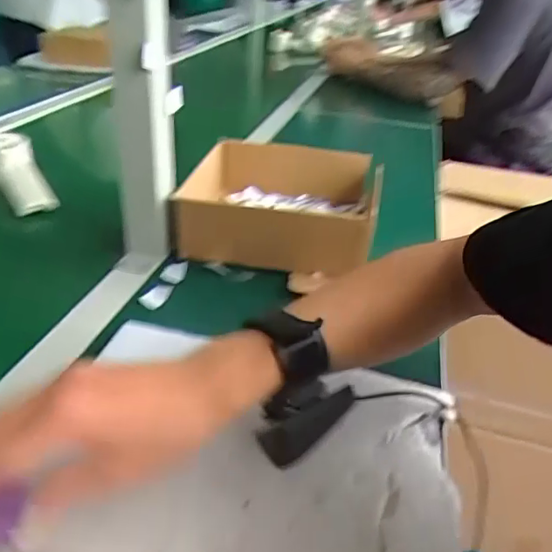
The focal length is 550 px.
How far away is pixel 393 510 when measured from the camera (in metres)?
0.338

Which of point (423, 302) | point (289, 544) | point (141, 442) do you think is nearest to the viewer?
point (141, 442)

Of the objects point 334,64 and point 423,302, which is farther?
point 334,64

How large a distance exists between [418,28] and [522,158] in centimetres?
138.0

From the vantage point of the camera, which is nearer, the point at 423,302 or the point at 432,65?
the point at 423,302

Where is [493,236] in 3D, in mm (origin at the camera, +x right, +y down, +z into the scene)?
(149, -27, 373)

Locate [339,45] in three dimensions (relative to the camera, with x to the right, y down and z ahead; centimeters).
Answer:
(17.0, -61.7, 146.4)

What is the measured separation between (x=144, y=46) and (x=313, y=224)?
22.4cm

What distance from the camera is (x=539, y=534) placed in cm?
95.8

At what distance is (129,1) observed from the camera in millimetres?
463

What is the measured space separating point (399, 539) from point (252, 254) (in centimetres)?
32.4

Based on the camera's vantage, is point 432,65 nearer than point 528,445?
No

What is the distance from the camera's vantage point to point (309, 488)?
35.0cm

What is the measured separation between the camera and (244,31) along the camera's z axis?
2347 millimetres

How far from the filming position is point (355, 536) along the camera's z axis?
0.323 metres

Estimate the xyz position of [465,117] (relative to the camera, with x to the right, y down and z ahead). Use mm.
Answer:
(446, -374, 1286)

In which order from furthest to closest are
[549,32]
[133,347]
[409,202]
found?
[549,32] > [409,202] > [133,347]

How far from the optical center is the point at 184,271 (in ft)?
1.853

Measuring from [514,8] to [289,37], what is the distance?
30.80 inches

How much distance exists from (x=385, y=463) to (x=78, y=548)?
195mm

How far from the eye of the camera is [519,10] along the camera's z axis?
1205 mm

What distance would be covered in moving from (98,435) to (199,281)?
0.297 meters

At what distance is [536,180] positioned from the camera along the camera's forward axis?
3.655 ft
